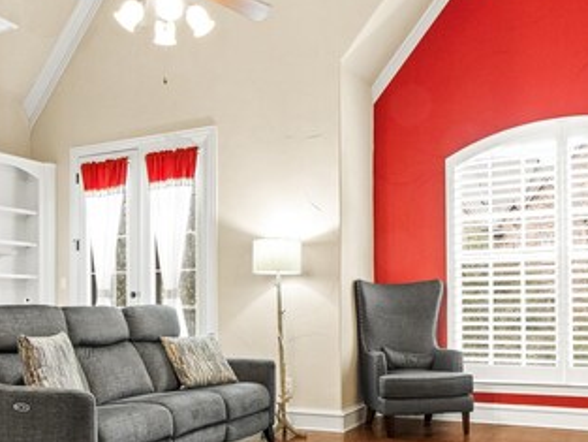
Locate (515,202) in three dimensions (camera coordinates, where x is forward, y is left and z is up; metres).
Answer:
(6.26, -1.77, 0.14)

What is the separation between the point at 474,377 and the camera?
6230 mm

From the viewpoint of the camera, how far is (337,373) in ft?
19.2

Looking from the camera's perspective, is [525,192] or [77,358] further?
[525,192]

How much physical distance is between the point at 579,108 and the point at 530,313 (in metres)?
1.63

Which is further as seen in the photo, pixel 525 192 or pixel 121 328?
pixel 525 192

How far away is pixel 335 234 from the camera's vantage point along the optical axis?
595 centimetres

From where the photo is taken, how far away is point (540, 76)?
6.25 meters

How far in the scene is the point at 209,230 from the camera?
6496 millimetres

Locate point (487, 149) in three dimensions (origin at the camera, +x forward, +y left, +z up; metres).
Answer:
(6.39, -1.57, 0.58)

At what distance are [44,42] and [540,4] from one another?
14.2 ft

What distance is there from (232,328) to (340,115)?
6.37 ft

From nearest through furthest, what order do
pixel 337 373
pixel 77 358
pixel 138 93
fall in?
1. pixel 77 358
2. pixel 337 373
3. pixel 138 93

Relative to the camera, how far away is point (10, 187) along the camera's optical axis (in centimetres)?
720

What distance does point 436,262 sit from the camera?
6473 mm

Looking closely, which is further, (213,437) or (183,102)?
(183,102)

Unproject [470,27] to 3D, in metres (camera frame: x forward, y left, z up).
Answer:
(6.49, -1.45, 1.59)

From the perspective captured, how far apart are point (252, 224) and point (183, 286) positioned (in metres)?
0.92

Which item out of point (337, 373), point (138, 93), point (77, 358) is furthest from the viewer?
point (138, 93)

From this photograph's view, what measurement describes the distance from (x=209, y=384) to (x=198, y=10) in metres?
2.42

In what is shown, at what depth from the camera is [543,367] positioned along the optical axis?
604 centimetres

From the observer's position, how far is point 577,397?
593 cm

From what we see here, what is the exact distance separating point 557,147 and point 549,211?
1.66 ft
